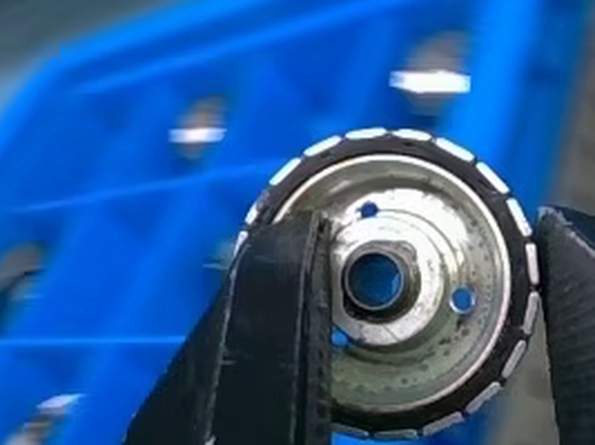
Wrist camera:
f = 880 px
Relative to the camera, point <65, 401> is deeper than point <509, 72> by 3.0 inches.
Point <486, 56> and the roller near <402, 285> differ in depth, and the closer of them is the roller near <402, 285>.
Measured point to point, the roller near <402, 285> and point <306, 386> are 1.3 inches apart.
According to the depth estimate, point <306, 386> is 2.8 inches from the camera.
